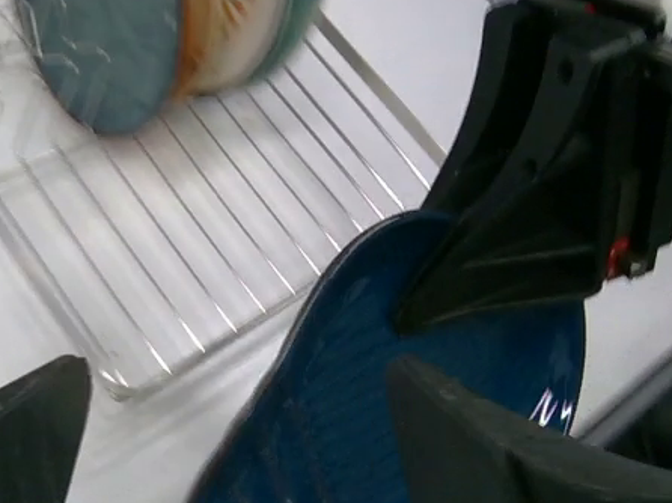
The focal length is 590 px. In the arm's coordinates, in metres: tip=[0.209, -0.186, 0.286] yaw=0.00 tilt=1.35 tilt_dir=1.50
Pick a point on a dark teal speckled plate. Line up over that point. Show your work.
Dark teal speckled plate: pixel (100, 11)
Where the gripper would land: (134, 501)
Gap right in the image ≈ -0.061 m
Gap up in the image ≈ 0.306 m
Image right, in the arm's axes = (cos(yaw), sin(yaw)) = (cos(0.00), sin(0.00)) = (1.000, 0.000)
Image up, in the arm's axes = (-sin(yaw), cos(yaw)) = (0.000, 1.000)
Move = gap right × image right + gap up × image up = -0.061 × (1.000, 0.000) + 0.306 × (0.000, 1.000) = (-0.061, 0.306) m
Goal = tip + move = (0.209, -0.186) + (-0.061, 0.306) = (0.148, 0.120) m
Length of the move = √((-0.061)² + 0.306²) = 0.312 m
Lined up already (within 0.02 m)? 0.312 ≥ 0.02, so no
